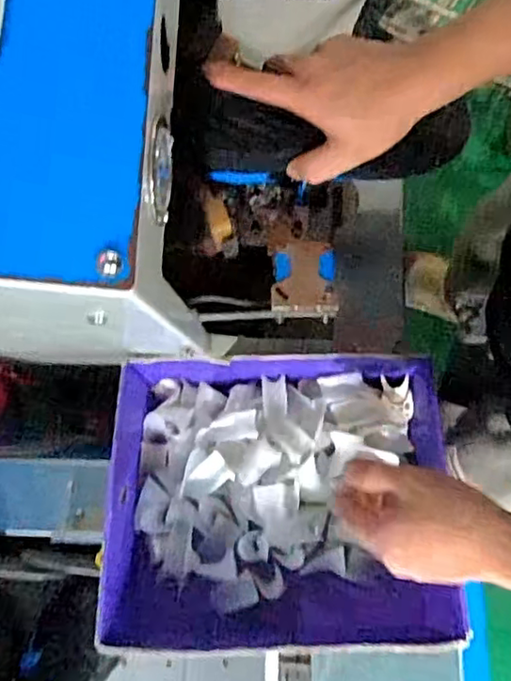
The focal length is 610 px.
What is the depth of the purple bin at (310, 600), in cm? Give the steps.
Edges: (96, 611), (467, 611)
True span ≈ 37.9 cm
Apparent span = 467 − 96 = 371 px
Depth = focal length × true span ÷ apparent span = 610 × 37.9 ÷ 371 = 62.3 cm
